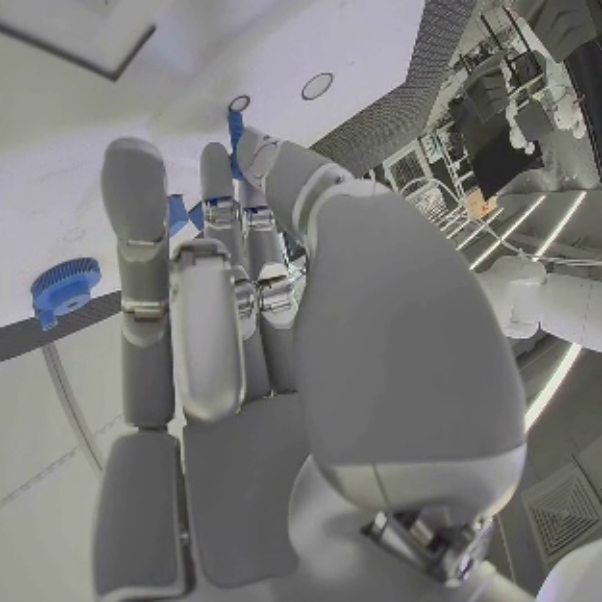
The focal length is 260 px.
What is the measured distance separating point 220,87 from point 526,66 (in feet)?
8.03

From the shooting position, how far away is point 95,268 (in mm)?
170

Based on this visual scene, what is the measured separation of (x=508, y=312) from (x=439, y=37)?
0.36 metres

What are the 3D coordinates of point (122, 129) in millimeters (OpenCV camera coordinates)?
(-77, -53, 83)

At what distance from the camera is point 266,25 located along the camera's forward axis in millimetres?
74

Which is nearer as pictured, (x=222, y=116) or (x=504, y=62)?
(x=222, y=116)

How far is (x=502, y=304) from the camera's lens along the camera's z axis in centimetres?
34.2

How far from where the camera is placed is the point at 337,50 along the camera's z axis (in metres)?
0.11

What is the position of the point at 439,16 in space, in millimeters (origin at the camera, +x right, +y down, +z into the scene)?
(98, -156, 117)

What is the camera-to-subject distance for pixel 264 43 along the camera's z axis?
8.2cm

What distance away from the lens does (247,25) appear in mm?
70

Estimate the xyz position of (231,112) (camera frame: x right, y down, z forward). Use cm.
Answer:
(-3.7, -7.5, 11.3)

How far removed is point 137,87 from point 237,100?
0.05 m

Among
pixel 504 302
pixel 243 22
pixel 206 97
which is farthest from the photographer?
pixel 504 302

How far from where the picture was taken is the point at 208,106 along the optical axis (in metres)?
0.10

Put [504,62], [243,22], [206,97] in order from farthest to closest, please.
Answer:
[504,62] → [206,97] → [243,22]

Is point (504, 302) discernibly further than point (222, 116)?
Yes

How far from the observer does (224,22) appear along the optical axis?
64 millimetres

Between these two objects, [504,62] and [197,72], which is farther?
[504,62]

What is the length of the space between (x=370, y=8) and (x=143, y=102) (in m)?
0.11

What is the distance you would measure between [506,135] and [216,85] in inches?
104.81

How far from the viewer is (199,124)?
0.11 m

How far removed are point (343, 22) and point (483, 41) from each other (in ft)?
7.49
